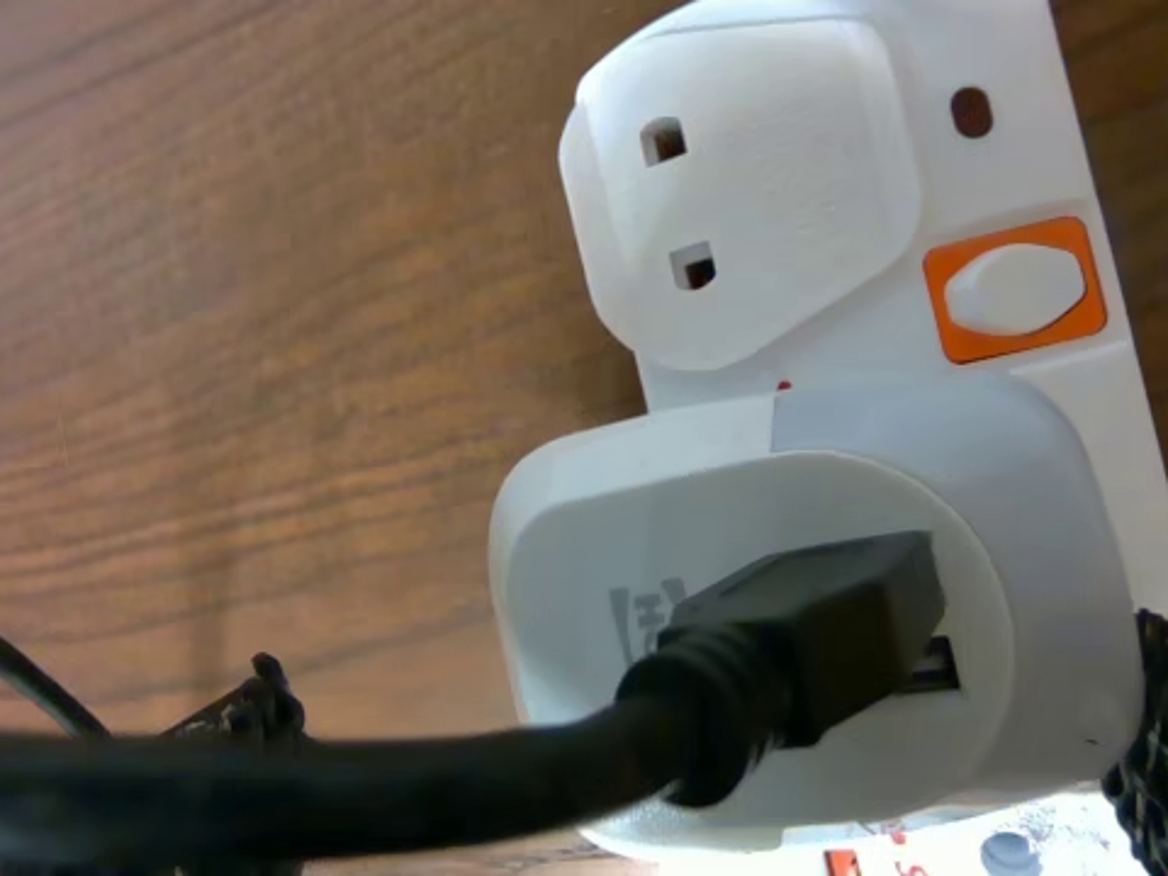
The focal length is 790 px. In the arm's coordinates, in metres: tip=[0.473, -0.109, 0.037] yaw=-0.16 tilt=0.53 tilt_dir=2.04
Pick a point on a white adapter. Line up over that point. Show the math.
White adapter: at (680, 517)
Where the gripper would land: (760, 629)
Error right in the image ≈ 0.006 m, ignoring height (the point only appears left of the landing spot because of the viewpoint)
Error up in the image ≈ 0.026 m
Image right, in the arm's axes = (cos(yaw), sin(yaw)) = (cos(-0.16), sin(-0.16)) = (0.987, -0.159)
Image up, in the arm's axes = (-sin(yaw), cos(yaw)) = (0.159, 0.987)
Move = error right * image right + error up * image up = 0.006 * (0.987, -0.159) + 0.026 * (0.159, 0.987) = (0.010, 0.025) m
Goal = tip + move = (0.473, -0.109) + (0.010, 0.025) = (0.483, -0.084) m
Length of the move = sqrt(0.010^2 + 0.025^2) = 0.027 m
Already lined up (within 0.02 m)? 0.027 >= 0.02, so no
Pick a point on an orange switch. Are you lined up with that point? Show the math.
Orange switch: at (1013, 288)
Where the gripper would land: (760, 629)
Error right in the image ≈ 0.039 m
Error up in the image ≈ 0.053 m
Image right, in the arm's axes = (cos(yaw), sin(yaw)) = (cos(-0.16), sin(-0.16)) = (0.987, -0.159)
Image up, in the arm's axes = (-sin(yaw), cos(yaw)) = (0.159, 0.987)
Move = error right * image right + error up * image up = 0.039 * (0.987, -0.159) + 0.053 * (0.159, 0.987) = (0.047, 0.046) m
Goal = tip + move = (0.473, -0.109) + (0.047, 0.046) = (0.520, -0.063) m
Length of the move = sqrt(0.047^2 + 0.046^2) = 0.066 m
Lined up (within 0.02 m)? 0.066 >= 0.02, so no
